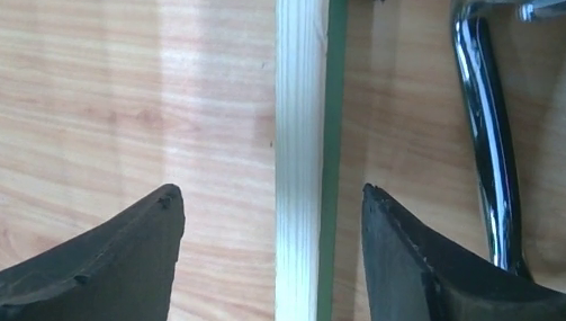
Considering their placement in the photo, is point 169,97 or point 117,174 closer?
point 169,97

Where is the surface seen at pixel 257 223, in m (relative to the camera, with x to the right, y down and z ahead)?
(-0.010, 0.024, 0.184)

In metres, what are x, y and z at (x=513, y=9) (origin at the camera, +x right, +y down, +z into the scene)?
(0.060, -0.039, 0.122)

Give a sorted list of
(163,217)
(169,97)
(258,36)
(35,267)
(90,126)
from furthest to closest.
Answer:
(90,126)
(169,97)
(258,36)
(163,217)
(35,267)

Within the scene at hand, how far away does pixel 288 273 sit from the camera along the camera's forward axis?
0.17 meters

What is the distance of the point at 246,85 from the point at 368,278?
7.6cm

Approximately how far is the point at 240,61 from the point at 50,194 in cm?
12.6

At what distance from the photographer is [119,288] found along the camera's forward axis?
9.5 centimetres

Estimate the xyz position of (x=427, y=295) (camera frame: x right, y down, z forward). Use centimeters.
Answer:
(2.2, 2.1, 7.5)

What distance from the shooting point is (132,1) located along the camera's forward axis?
0.17 meters

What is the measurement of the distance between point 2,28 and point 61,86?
0.04 meters

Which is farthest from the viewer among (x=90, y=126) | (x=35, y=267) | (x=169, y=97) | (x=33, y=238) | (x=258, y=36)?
(x=33, y=238)

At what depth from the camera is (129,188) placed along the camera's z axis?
0.20 meters

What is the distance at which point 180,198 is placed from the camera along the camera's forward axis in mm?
145

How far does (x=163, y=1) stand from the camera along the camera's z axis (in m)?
0.16

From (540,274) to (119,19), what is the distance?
16.5cm

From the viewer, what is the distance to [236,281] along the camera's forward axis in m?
0.20

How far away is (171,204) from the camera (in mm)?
133

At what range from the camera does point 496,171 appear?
0.432 feet

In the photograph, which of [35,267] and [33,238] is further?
[33,238]

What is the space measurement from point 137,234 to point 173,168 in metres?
0.09

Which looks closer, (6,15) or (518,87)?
(518,87)

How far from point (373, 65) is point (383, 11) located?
1.6 cm
